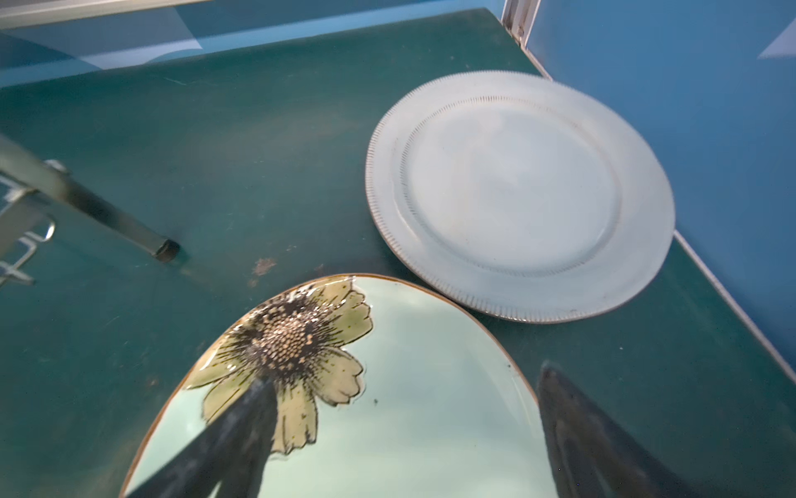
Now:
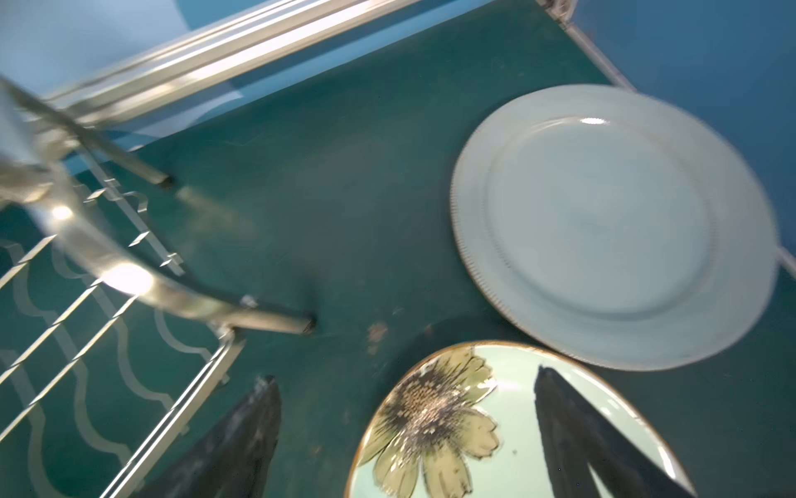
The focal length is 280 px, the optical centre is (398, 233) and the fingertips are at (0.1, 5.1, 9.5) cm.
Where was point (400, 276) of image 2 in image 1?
[305, 216]
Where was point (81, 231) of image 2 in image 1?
out of view
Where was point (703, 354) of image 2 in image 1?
[591, 311]
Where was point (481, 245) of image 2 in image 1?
[390, 189]
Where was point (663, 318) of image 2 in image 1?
[559, 277]
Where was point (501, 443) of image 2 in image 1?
[363, 389]
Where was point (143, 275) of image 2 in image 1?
out of view
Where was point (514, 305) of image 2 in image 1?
[411, 249]
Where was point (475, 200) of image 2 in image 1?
[394, 150]
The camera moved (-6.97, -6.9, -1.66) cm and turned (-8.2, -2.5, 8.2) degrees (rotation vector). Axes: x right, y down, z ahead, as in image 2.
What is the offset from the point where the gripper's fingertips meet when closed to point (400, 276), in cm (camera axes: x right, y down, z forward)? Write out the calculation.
Match in image 1: (305, 216)
Lens distortion: small
With the camera's turn undone = (305, 216) rotated by (8.2, 2.5, -8.2) degrees = (313, 189)
Disparity in x = 313 - 400 = -87 px
Pixels from centre = 313 - 398 = -85 px
Depth = (focal length * move right - pixels from centre * move ahead) / disparity = (280 * (-6.97) - (-85) * (-1.66)) / (-87) = (-1951.6 - 141.1) / (-87) = -2092.7 / (-87) = 24.1 cm
Right of the camera ≈ 0.2 cm
Down from the camera ≈ 3.5 cm
From the fingertips = (right, down, depth) - fingertips = (0.2, 3.5, 24.1) - (0.1, 5.1, 9.5) = (0.1, -1.6, 14.6) cm
Would closing now pinch that exact spot? no
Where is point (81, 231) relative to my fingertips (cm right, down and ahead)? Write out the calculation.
Match in image 1: out of view, so can't triangulate
Depth ≈ 10.1 cm
Right of the camera = (x - centre x) * depth / focal length = (81 - 398) * 10.1 / 280 = -11.4 cm
Down from the camera = (y - centre y) * depth / focal length = (231 - 233) * 10.1 / 280 = -0.1 cm
From the fingertips = (right, down, depth) - fingertips = (-11.4, -0.1, 10.1) - (0.1, 5.1, 9.5) = (-11.5, -5.2, 0.6) cm
Would closing now pinch that exact spot? no
